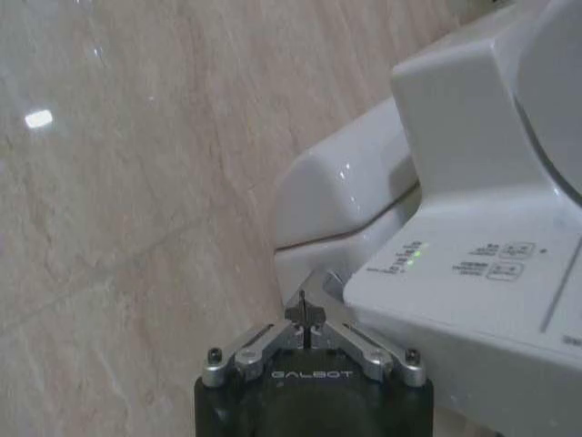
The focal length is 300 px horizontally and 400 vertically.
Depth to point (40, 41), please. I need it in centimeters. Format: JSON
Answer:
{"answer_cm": 25.5}
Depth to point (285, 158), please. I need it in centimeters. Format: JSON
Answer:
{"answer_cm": 37.4}
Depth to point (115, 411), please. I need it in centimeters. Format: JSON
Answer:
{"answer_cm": 23.0}
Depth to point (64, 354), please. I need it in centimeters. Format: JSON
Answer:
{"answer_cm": 22.2}
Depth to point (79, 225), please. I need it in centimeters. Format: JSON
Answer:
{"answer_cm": 24.3}
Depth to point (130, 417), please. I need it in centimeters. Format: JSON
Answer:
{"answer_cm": 23.4}
